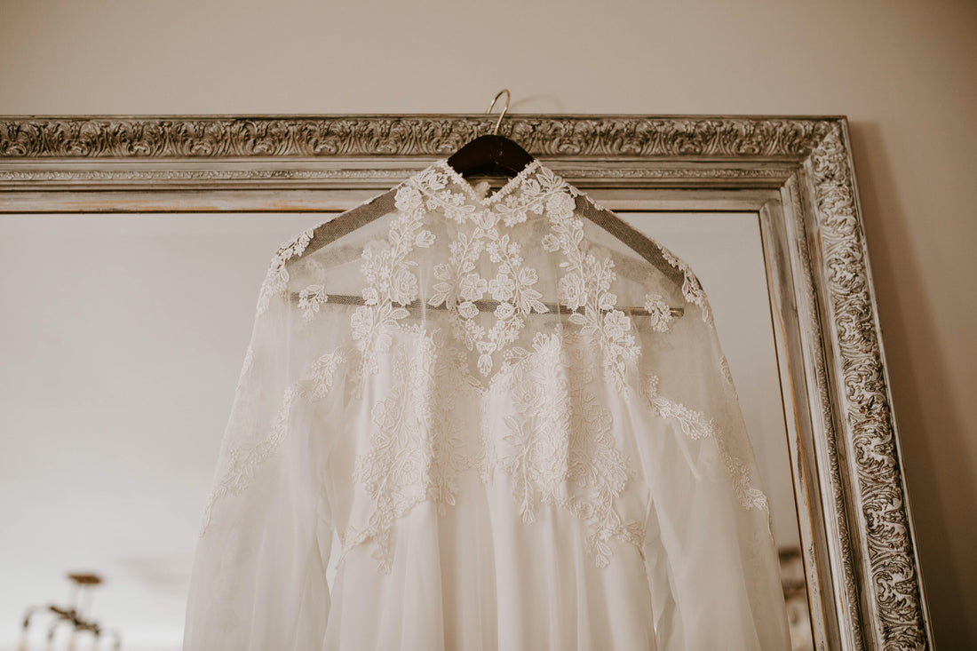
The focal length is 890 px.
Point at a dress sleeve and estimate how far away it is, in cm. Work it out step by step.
Position in the image: (702, 491)
Edges: (684, 268), (728, 649)
Span in pixels = sqrt((728 - 684)^2 + (649 - 268)^2) = 384 px
True span: about 41.0 cm
Depth = focal length * true span / span in pixels = 890 * 41.0 / 384 = 95.0 cm
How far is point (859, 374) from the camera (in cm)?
110.6
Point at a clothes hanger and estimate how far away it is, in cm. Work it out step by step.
Position in the image: (492, 164)
Edges: (322, 223), (683, 273)
Span in pixels = sqrt((683 - 322)^2 + (273 - 223)^2) = 364 px
True span: about 41.5 cm
Depth = focal length * true span / span in pixels = 890 * 41.5 / 364 = 101.5 cm
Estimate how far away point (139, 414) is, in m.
1.09
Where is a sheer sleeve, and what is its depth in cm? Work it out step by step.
Position in the image: (269, 494)
Edges: (251, 649), (295, 242)
Span in pixels = sqrt((295 - 251)^2 + (649 - 242)^2) = 409 px
True span: about 41.8 cm
Depth = focal length * true span / span in pixels = 890 * 41.8 / 409 = 91.0 cm
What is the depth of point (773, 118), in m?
1.22
